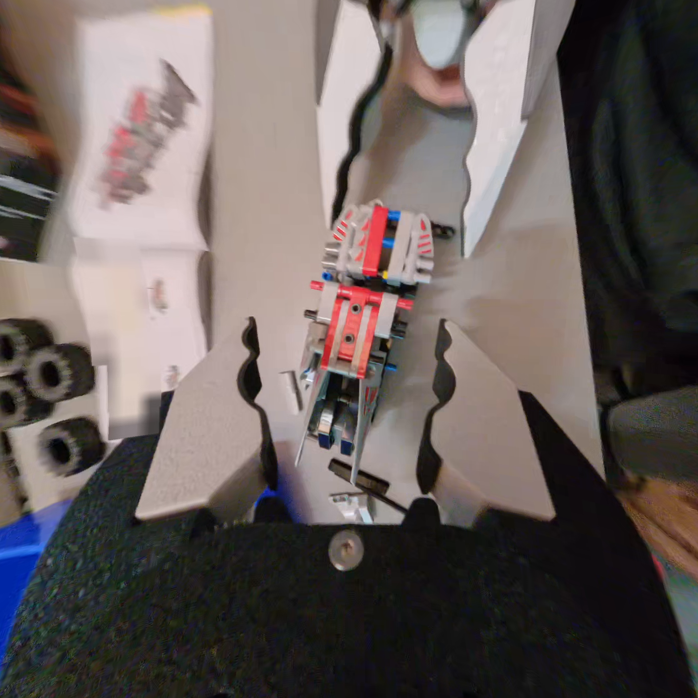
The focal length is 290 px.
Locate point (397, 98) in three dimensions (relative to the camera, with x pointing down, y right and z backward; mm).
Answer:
(-187, 36, -219)

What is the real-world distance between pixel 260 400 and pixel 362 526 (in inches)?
9.14

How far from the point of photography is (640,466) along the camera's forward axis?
25.2 cm

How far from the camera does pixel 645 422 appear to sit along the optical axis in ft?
0.81

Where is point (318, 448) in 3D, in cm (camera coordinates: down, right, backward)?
(9.0, -2.7, -26.3)

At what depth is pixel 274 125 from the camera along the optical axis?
0.24 metres

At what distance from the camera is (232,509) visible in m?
0.07

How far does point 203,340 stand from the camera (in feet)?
0.86

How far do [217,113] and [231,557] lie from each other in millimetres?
319

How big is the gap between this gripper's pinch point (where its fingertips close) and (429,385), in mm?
117

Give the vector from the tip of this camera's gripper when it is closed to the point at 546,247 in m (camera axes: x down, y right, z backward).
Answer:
(-0.059, 0.142, -0.059)

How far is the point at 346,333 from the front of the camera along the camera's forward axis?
0.15m

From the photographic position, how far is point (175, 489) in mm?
63

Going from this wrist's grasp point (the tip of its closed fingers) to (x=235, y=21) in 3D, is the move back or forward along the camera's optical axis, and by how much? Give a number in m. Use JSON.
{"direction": "forward", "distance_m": 0.083}

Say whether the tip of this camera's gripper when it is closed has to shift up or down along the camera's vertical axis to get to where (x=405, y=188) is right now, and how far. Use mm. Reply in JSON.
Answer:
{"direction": "up", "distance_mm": 109}

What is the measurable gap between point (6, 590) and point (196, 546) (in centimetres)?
42.4

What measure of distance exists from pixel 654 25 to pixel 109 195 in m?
0.41

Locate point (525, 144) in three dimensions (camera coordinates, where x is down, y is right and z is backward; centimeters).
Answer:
(-14.5, 12.5, -20.7)

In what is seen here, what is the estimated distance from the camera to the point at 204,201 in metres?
0.26

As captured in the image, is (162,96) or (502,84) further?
(162,96)

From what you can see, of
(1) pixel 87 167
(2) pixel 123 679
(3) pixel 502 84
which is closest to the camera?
(2) pixel 123 679

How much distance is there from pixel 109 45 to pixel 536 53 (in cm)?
35.2

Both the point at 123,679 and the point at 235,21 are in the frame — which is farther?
the point at 235,21

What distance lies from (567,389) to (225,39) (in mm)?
387

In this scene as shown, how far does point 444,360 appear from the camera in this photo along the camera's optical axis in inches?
4.03

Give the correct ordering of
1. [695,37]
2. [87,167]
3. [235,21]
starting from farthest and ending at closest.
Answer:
[87,167] → [235,21] → [695,37]
